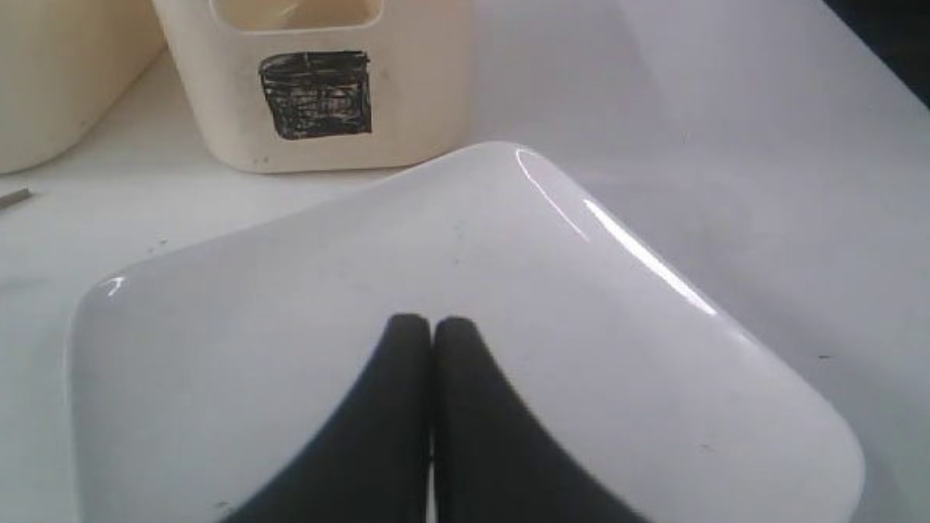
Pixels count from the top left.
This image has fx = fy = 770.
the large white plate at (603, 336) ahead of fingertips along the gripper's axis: 17 cm
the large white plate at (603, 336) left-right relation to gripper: right
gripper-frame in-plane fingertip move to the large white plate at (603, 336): right: 8 cm, down: 11 cm
